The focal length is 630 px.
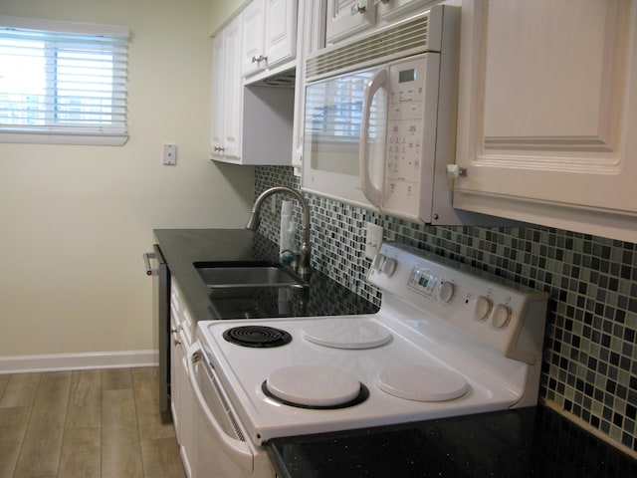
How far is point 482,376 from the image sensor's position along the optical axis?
1433 millimetres

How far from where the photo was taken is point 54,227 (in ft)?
11.9

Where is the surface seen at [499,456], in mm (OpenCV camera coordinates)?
(328, 395, 1149)

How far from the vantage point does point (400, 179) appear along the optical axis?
1219 millimetres

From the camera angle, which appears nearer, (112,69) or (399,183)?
(399,183)

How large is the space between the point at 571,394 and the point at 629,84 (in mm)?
728

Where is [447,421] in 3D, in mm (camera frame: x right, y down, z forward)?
(259, 368, 1273)

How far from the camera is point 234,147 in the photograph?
3.10 m

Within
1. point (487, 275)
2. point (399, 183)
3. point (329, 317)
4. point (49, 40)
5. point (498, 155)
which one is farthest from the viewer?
point (49, 40)

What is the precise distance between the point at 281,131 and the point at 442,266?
5.22 ft

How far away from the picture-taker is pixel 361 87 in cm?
138

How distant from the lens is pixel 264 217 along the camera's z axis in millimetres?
3662

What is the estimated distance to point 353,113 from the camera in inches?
56.6

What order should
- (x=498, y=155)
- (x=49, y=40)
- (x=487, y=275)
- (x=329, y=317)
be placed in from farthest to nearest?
(x=49, y=40)
(x=329, y=317)
(x=487, y=275)
(x=498, y=155)

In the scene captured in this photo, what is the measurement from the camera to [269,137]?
295cm

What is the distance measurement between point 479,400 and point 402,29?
77 cm

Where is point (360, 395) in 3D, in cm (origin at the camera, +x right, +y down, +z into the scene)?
(9, 33, 131)

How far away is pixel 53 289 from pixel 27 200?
0.53 m

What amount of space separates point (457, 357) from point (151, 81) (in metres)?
2.75

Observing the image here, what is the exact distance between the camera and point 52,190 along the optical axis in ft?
11.7

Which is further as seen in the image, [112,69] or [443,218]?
[112,69]

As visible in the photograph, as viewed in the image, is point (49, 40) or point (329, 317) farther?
point (49, 40)

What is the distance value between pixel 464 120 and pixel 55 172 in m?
3.02
